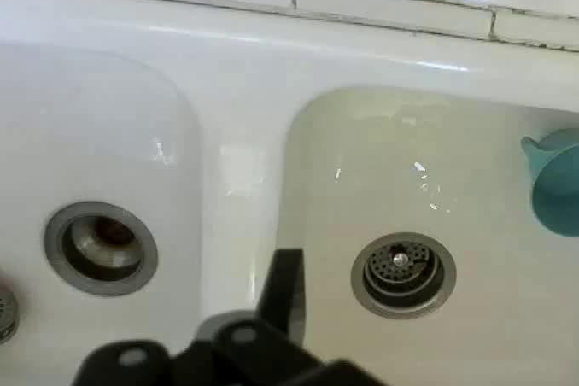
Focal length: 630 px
The drain seen at x=406, y=269 — how wide is it in reality? Use a full sentence. Answer: A gripper closing on the drain seen at x=406, y=269 needs an opening of about 11 cm.
